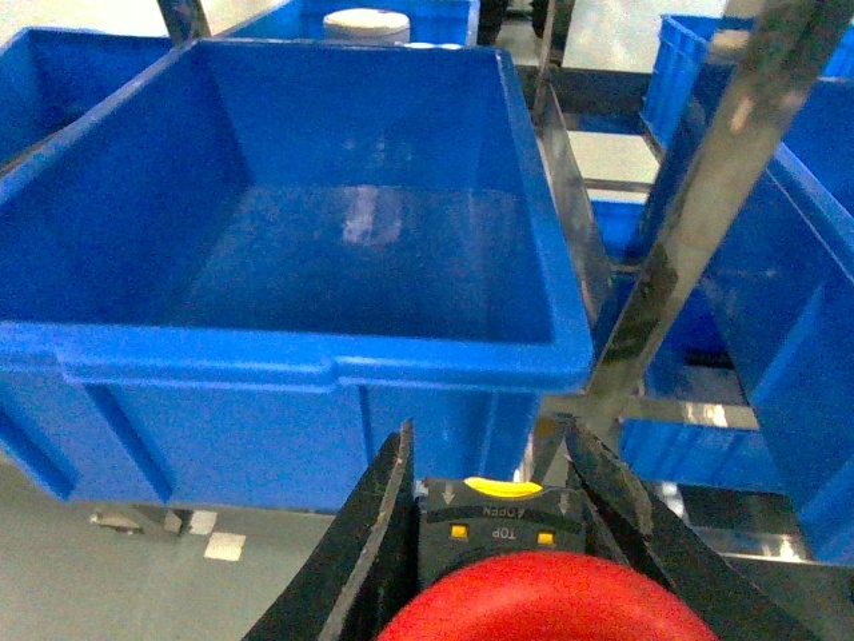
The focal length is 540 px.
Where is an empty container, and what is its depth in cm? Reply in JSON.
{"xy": [308, 362], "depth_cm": 23.5}
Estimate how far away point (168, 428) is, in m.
0.29
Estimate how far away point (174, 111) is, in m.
0.54
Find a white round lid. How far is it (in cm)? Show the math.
Pixel: (367, 22)
Edges: (324, 26), (410, 26)
Span in pixels = 410 - 324 = 86 px
Physical span ≈ 14.1 cm
Distance from the camera = focal length · physical span / span in pixels = 540 · 14.1 / 86 = 88.5 cm
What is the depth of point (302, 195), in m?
0.68
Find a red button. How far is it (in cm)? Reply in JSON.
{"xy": [554, 602], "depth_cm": 5.7}
